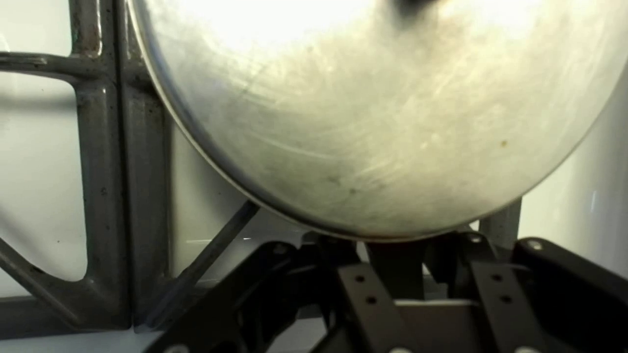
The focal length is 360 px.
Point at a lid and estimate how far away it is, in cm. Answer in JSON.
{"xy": [384, 113], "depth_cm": 10.0}
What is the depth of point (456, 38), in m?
0.10
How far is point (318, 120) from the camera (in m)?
0.10
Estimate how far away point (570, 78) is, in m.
0.11
